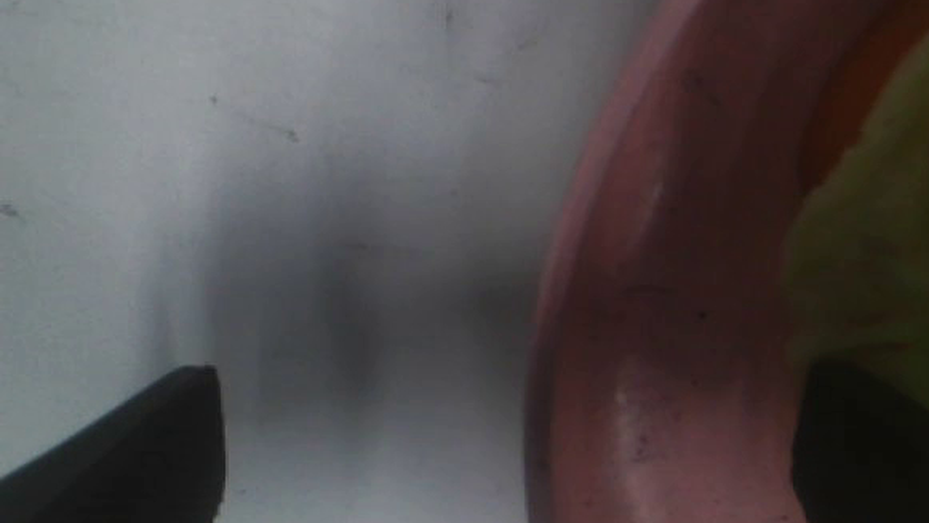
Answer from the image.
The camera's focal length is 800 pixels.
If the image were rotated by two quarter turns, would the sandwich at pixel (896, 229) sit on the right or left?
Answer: left
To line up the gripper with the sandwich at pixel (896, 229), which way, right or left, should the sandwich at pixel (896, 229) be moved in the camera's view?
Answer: left
